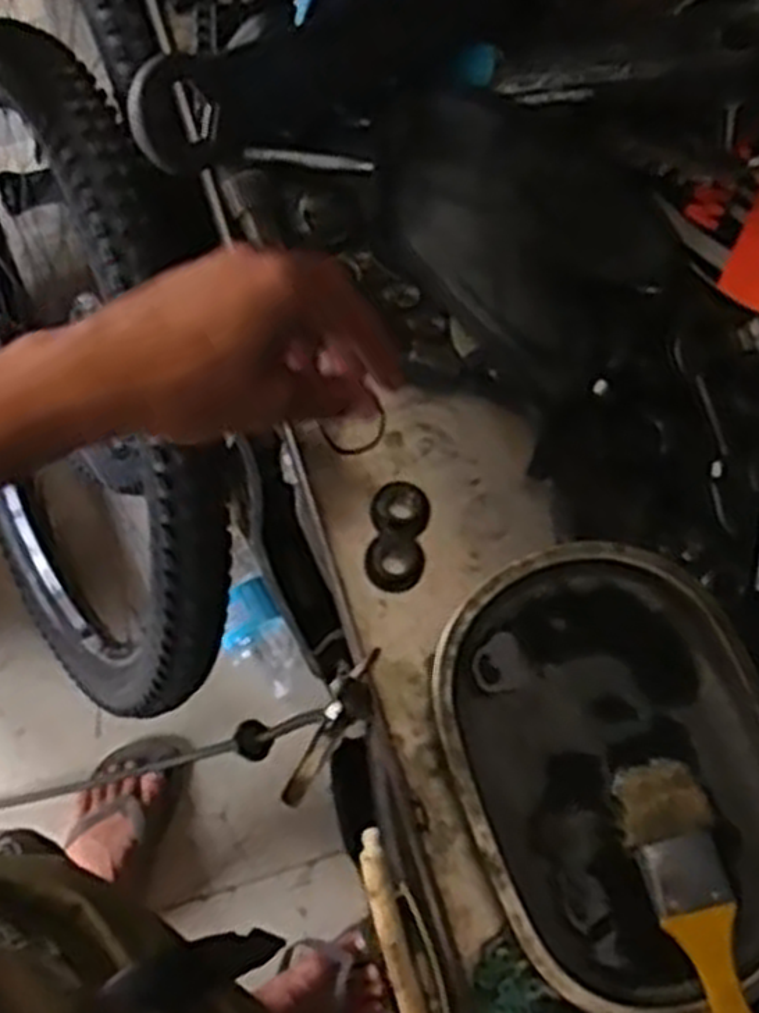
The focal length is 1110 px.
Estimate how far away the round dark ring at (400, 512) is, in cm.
58.4
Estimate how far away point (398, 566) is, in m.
0.572
